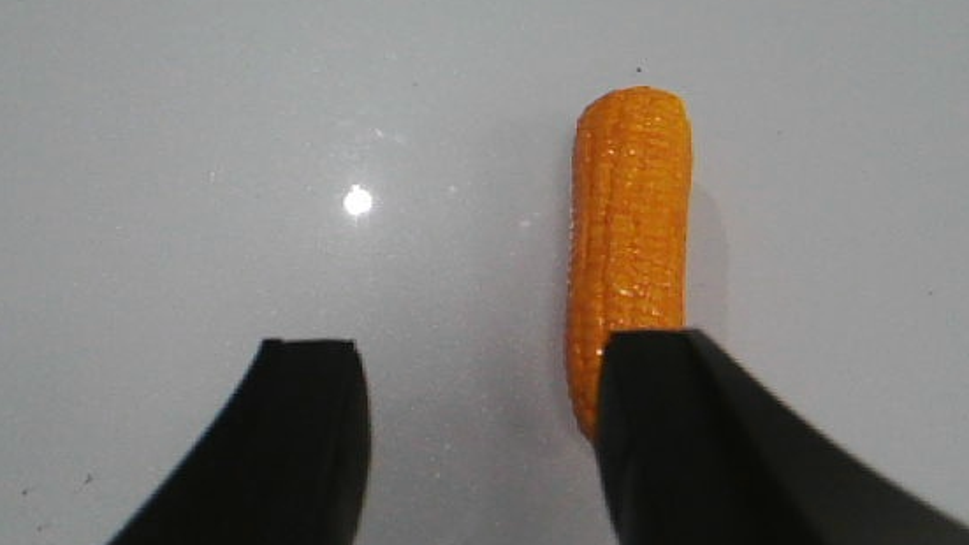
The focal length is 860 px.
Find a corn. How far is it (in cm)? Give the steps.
Location: (633, 132)
Opposite edges: (571, 261), (685, 265)
Span in pixels = √((685 - 571)² + (265 - 261)²) = 114 px
Physical span ≈ 3.8 cm
Distance = focal length · physical span / span in pixels = 860 · 3.8 / 114 = 28.7 cm
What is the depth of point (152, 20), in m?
0.431
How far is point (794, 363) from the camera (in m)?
0.304
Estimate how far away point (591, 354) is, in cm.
27.7
